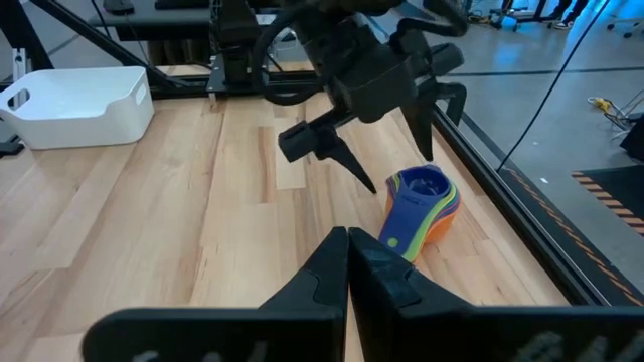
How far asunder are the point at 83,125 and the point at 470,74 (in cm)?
311.5

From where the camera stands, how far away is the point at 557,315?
36 mm

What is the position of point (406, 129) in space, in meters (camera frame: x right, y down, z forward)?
(0.157, -0.098, 0.592)

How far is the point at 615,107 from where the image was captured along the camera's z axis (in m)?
2.431

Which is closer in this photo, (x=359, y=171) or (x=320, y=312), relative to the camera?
(x=320, y=312)

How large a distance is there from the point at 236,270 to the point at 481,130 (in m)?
2.260

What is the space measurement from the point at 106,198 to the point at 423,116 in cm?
41.9

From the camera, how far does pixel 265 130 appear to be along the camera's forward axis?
0.581m

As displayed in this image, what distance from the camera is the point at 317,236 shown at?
1.303 feet

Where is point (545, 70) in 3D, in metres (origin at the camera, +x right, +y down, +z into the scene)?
(2.117, -1.051, 3.017)

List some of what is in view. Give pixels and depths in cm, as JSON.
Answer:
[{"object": "measuring cups", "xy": [421, 209], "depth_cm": 33.4}]

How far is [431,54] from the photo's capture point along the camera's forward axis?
10.80 inches

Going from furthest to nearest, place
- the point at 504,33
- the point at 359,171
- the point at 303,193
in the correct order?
the point at 504,33 → the point at 303,193 → the point at 359,171

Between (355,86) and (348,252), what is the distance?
17.6 centimetres

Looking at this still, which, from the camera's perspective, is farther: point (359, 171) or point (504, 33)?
point (504, 33)

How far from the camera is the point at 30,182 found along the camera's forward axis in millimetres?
464

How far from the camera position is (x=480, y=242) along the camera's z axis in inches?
15.50

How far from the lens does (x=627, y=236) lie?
149.4cm
